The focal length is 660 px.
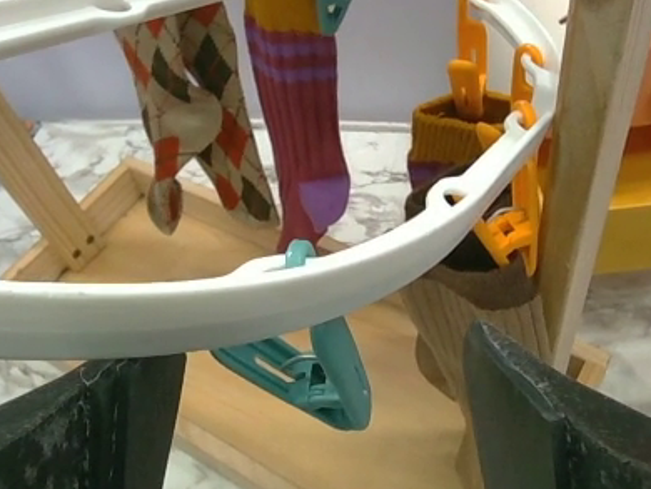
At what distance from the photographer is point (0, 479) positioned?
0.074 meters

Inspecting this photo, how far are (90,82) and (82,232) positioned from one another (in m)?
0.274

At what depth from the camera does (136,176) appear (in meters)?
0.780

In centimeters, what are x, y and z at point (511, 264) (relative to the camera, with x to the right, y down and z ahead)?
(7.2, 0.8, 25.2)

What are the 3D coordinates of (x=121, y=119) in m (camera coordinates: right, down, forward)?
(-0.285, -0.174, 0.922)

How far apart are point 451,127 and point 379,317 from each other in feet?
1.141

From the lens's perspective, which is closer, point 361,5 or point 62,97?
point 361,5

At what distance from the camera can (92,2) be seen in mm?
203

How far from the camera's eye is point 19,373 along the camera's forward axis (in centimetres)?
67.5

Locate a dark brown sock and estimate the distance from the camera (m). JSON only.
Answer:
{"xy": [493, 287], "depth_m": 0.260}

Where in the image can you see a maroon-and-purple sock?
[299, 117]

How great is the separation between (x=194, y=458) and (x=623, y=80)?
0.497 meters

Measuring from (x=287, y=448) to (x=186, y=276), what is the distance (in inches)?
9.19

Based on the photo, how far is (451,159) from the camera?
32.2cm

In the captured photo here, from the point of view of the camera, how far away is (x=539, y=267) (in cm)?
26.3

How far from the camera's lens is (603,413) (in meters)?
0.088

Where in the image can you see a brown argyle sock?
(191, 84)

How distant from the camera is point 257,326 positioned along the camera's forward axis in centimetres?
14.0

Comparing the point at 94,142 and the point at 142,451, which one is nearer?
the point at 142,451

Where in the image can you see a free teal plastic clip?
(344, 389)

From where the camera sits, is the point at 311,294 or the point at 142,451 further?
the point at 311,294

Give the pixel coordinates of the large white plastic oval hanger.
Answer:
(139, 307)
